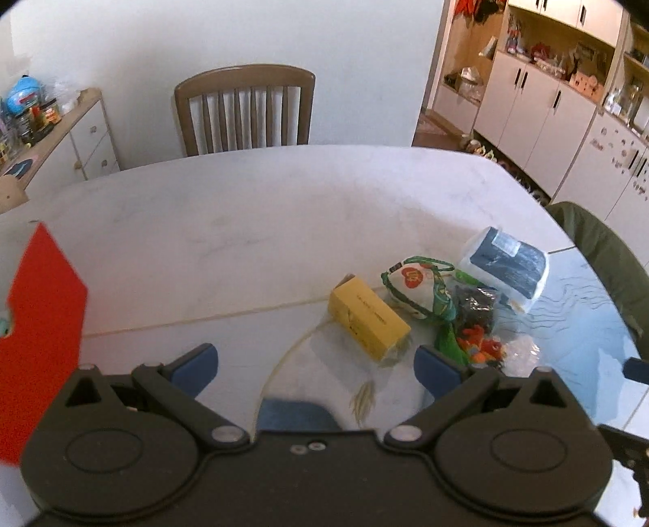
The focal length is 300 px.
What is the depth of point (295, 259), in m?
0.306
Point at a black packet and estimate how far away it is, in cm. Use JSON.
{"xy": [475, 306], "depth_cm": 25.0}
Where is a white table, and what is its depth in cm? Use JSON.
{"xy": [243, 211], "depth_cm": 34.6}
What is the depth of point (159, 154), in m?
0.948
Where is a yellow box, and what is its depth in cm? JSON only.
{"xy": [367, 321], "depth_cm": 23.2}
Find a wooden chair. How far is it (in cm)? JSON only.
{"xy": [248, 110], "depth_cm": 88.2}
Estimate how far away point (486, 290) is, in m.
0.263
